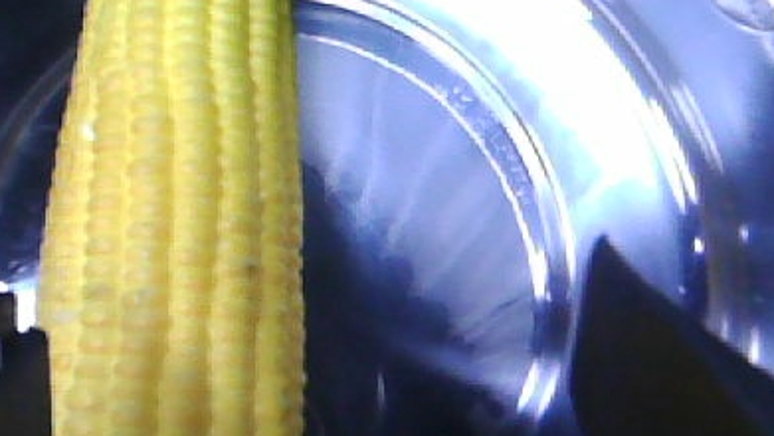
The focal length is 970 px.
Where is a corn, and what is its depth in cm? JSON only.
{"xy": [171, 262], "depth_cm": 16.0}
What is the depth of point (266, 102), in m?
0.18
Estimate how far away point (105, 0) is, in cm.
19.3
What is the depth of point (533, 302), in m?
0.22
